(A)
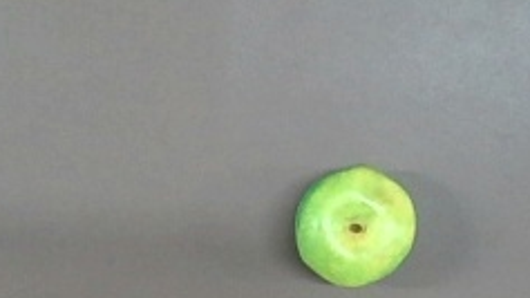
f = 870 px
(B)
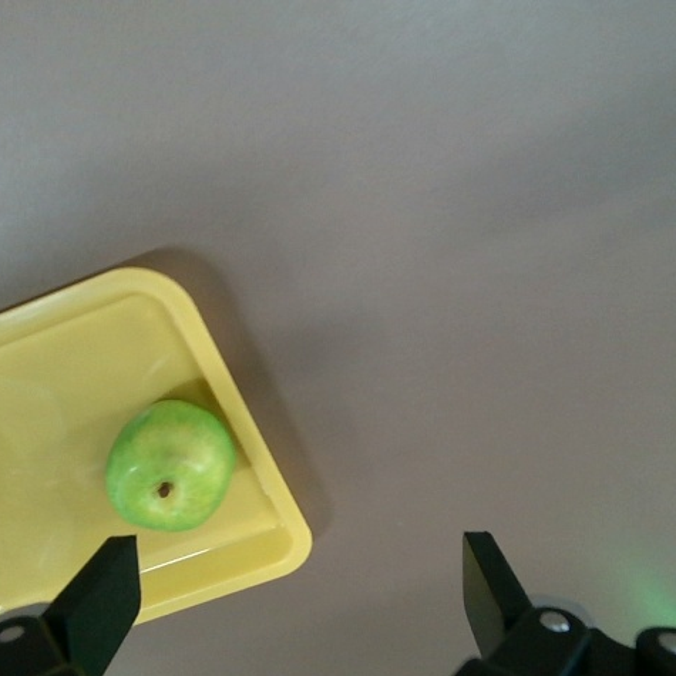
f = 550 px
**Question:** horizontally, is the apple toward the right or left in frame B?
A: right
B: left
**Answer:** B

